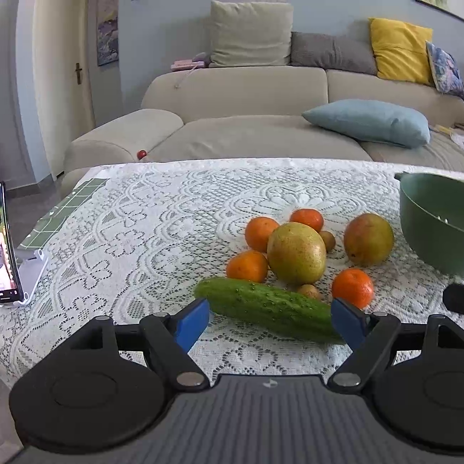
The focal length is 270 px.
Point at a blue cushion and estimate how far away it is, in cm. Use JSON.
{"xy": [362, 120], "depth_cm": 79.4}
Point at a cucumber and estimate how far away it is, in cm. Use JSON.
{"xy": [286, 313], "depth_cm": 22.0}
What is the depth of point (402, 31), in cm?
103.8
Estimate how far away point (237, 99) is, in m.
1.21
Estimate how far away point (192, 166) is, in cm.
60.7
